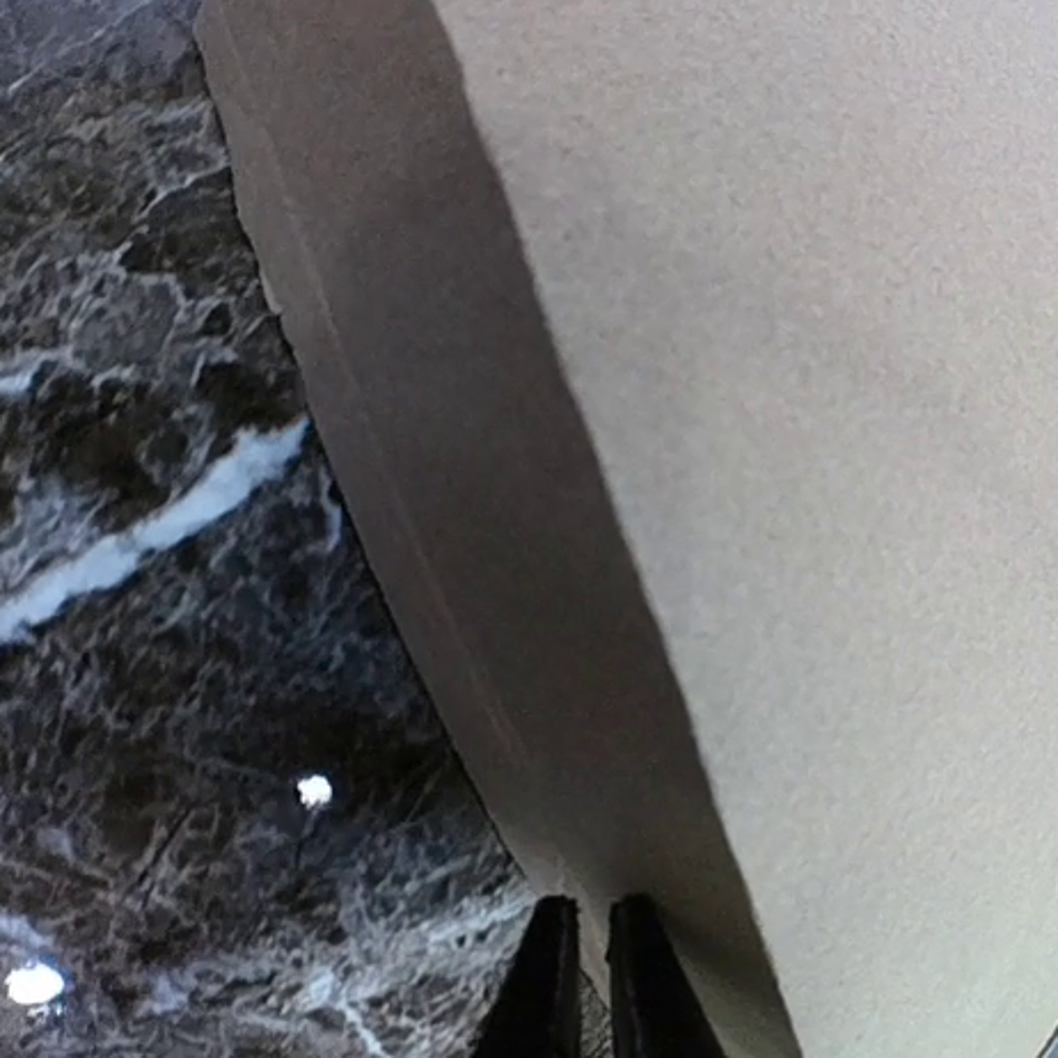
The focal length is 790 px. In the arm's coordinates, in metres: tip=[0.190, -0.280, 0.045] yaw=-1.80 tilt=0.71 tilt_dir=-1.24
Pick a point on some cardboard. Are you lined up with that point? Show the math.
Cardboard: pixel (731, 296)
Spot straight below the gripper: (606, 928)
Offset right in the picture ≈ -0.007 m (as if seen from straight overhead; perspective puts the point's pixel right of the landing spot)
Offset up in the picture ≈ 0.073 m
Picture right, in the arm's axes = (cos(yaw), sin(yaw)) = (cos(-1.80), sin(-1.80)) = (-0.227, -0.974)
Picture up, in the arm's axes = (-sin(yaw), cos(yaw)) = (0.974, -0.227)
Move = offset right · picture right + offset up · picture up = -0.007 · (-0.227, -0.974) + 0.073 · (0.974, -0.227) = (0.073, -0.010) m
Goal = tip + move = (0.190, -0.280) + (0.073, -0.010) = (0.263, -0.290) m
Length of the move = √(0.073² + (-0.010)²) = 0.074 m
Lined up (within 0.02 m)? 0.074 ≥ 0.02, so no
